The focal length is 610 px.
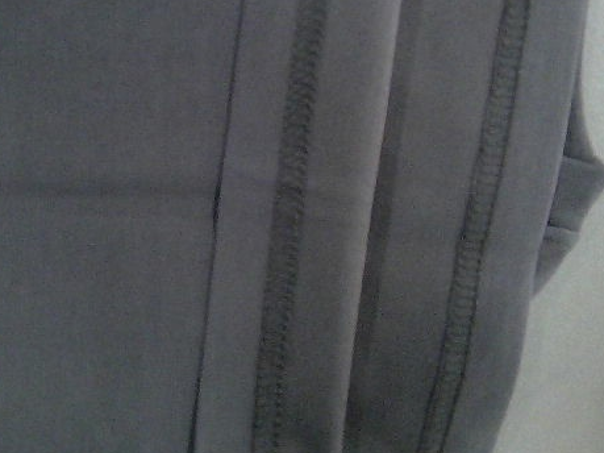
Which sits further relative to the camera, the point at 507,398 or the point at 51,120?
the point at 507,398

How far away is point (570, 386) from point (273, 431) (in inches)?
3.38

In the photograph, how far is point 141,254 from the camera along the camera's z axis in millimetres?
146

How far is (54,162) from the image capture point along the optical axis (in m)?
0.139

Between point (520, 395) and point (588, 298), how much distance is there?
0.033m

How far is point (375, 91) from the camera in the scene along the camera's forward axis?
0.150 m

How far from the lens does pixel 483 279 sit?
0.161 meters

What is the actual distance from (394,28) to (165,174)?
6.6cm

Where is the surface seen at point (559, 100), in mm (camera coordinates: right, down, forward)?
(66, -32, 158)

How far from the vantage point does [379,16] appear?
14.8cm

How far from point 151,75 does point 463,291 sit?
0.313 ft

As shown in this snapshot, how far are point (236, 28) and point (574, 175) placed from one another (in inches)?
3.77

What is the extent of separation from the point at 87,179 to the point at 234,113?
0.038 meters

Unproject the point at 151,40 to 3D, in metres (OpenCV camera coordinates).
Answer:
(-0.035, -0.044, 0.141)

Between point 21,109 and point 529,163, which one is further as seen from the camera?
point 529,163

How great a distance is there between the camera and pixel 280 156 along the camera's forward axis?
0.148 m

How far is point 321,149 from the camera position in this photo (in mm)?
150

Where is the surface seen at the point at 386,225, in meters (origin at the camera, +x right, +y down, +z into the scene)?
(0.021, 0.000, 0.155)

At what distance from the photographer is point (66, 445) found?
0.147 meters

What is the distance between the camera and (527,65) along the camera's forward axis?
15.6 centimetres
